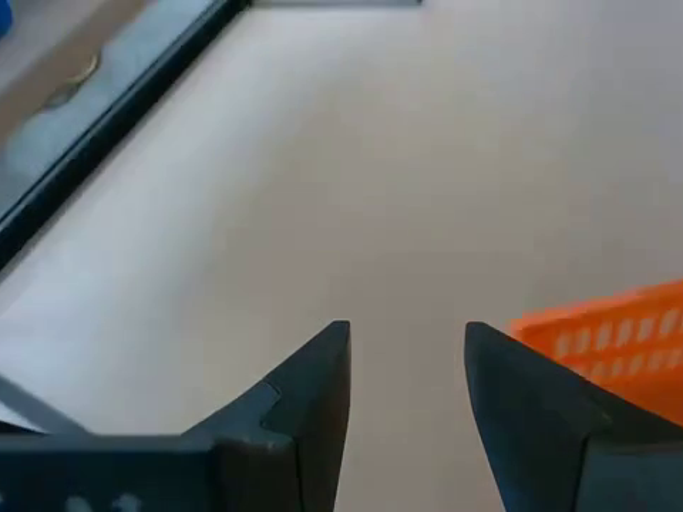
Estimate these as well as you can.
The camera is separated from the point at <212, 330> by 289 millimetres.
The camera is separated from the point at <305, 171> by 341 millimetres.
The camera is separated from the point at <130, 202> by 388 millimetres.
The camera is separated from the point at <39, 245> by 395 millimetres.
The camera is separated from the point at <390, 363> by 239 millimetres.
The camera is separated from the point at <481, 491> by 194 millimetres.
